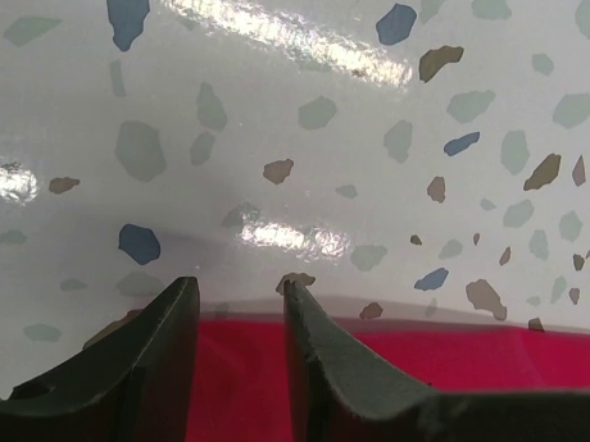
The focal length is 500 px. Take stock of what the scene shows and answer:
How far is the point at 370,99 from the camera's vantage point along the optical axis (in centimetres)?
17.6

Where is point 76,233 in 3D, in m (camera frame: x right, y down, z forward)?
(-0.070, 0.004, 0.156)

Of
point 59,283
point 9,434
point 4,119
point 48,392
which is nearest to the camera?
point 9,434

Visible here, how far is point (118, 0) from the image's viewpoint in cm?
13.9

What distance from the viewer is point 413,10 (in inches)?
6.72

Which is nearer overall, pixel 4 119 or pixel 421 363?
pixel 4 119

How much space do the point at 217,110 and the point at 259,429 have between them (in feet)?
0.373

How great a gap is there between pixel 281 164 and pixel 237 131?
0.020m

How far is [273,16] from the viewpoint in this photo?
0.155 m

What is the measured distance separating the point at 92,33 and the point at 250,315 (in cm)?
11.0

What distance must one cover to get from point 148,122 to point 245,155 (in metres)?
0.034

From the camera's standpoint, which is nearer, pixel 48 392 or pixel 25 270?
pixel 48 392

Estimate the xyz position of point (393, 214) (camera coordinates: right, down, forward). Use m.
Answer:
(0.038, -0.003, 0.195)

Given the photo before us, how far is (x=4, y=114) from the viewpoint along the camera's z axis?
0.138 meters

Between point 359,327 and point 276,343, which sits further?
point 359,327

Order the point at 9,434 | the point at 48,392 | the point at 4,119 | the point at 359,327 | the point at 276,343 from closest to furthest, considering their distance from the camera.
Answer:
the point at 9,434, the point at 48,392, the point at 4,119, the point at 276,343, the point at 359,327

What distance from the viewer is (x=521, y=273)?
22.9 cm

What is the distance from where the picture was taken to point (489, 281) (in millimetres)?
224

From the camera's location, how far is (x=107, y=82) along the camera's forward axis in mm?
145

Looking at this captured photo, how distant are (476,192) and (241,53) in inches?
4.37

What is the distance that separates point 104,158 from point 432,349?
0.142 m

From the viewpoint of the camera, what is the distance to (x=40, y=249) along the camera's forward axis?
154mm

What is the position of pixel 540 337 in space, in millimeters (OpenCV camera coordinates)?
(114, 54, 239)
